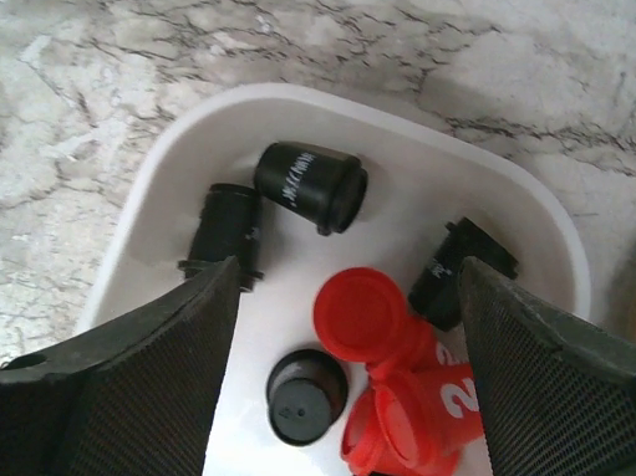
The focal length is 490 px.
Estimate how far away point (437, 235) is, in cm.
22.8
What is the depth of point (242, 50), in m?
0.239
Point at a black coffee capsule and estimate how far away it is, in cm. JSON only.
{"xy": [319, 182], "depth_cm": 20.2}
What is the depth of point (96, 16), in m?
0.240
